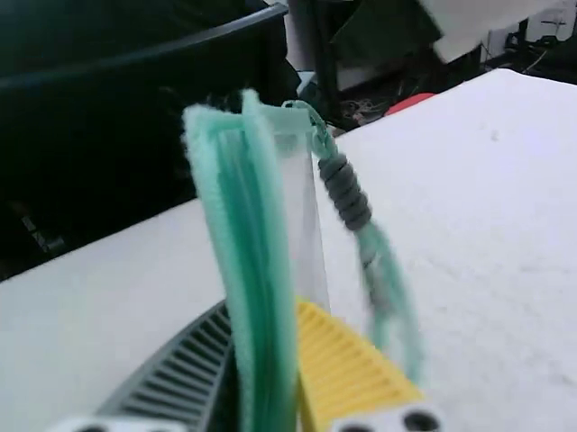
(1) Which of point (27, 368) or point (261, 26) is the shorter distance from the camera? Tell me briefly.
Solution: Point (27, 368), by the look of it.
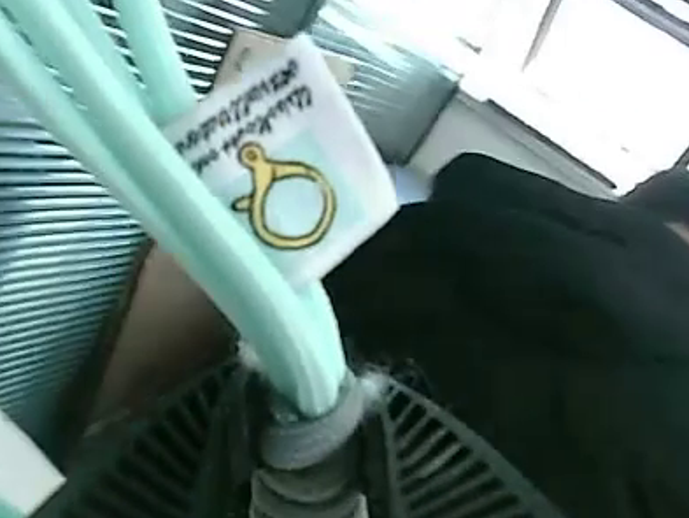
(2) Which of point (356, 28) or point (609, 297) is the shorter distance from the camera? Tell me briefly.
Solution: Point (609, 297), by the look of it.
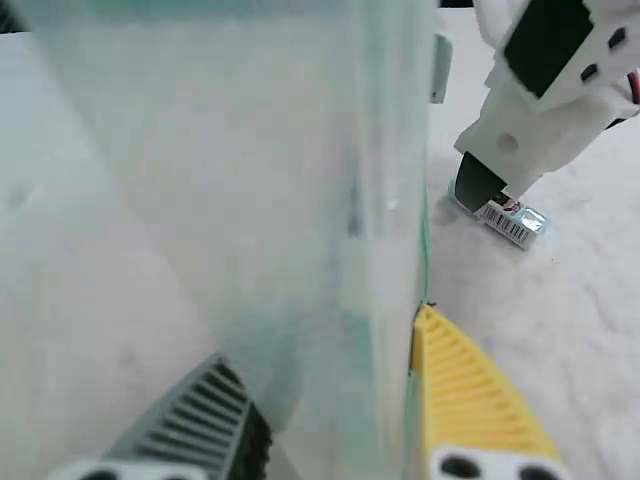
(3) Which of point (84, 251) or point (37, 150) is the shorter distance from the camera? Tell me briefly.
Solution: Point (84, 251), by the look of it.
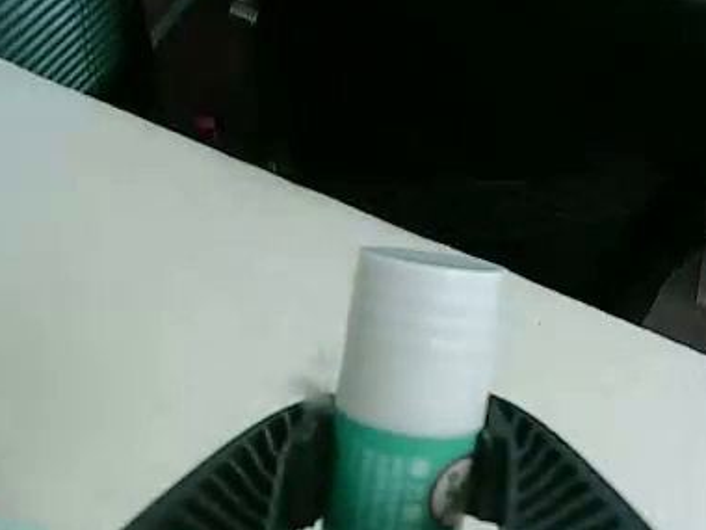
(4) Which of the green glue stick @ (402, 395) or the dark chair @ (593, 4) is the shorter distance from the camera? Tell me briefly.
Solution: The green glue stick, by the look of it.
